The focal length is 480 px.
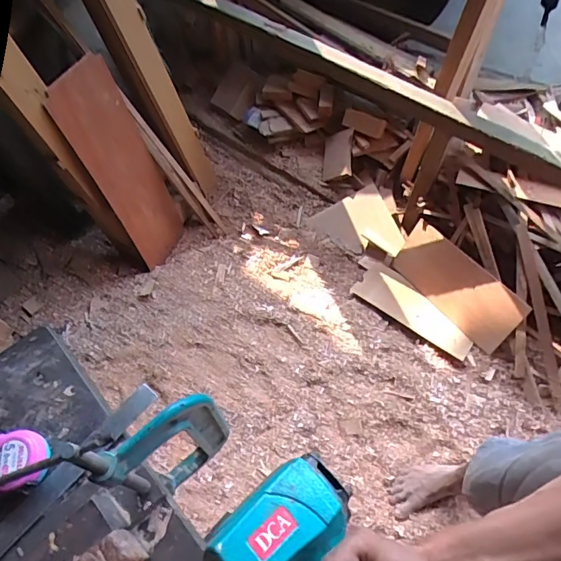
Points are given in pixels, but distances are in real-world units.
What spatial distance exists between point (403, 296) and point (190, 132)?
961 mm

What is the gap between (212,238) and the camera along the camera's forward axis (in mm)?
1793

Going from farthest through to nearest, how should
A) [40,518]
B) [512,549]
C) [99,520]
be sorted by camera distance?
1. [40,518]
2. [99,520]
3. [512,549]

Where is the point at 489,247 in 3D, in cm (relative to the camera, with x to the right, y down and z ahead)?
(59.4, -9.3, 136.8)

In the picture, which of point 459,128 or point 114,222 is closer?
point 459,128

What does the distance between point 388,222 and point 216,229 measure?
63.2 centimetres

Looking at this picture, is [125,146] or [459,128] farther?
[125,146]

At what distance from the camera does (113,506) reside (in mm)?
517

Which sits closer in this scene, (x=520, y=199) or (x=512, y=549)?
(x=512, y=549)

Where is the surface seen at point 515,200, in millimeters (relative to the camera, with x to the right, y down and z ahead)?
(654, -222, 1337)

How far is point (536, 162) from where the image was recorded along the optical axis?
122.0cm

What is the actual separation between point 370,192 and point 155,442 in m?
1.410

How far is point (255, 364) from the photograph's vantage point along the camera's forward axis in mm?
1411

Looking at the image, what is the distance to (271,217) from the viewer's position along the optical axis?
1.851 metres

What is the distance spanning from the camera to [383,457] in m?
1.231

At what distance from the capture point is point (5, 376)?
0.630 meters

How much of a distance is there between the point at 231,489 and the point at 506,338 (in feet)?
2.705

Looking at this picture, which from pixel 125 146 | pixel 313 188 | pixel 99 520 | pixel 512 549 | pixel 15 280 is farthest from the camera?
pixel 313 188

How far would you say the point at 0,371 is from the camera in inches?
25.00

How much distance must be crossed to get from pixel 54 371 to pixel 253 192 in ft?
4.629

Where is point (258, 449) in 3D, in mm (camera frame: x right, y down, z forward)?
(-57, 440, 1249)

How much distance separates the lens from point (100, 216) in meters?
1.543

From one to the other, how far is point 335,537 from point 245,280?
50.83 inches
